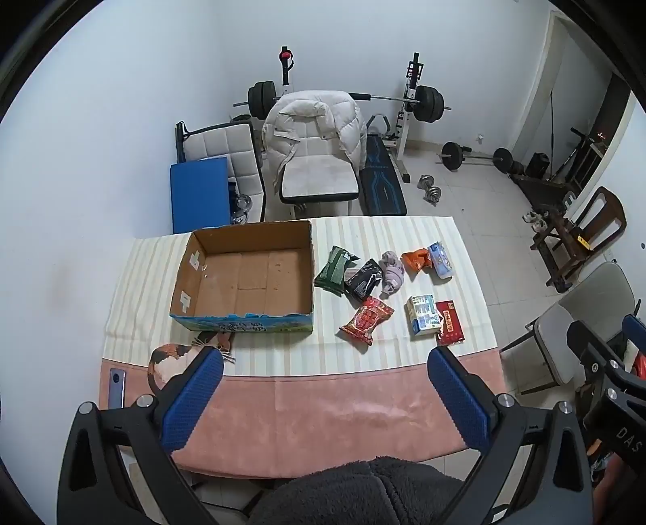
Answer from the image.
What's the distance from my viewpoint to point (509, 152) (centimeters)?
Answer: Approximately 181.8cm.
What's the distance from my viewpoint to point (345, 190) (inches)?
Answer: About 48.9in from the camera.
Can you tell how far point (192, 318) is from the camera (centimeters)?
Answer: Roughly 47.4cm.
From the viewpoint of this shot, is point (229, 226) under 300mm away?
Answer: No.
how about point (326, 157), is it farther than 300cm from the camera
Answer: No.
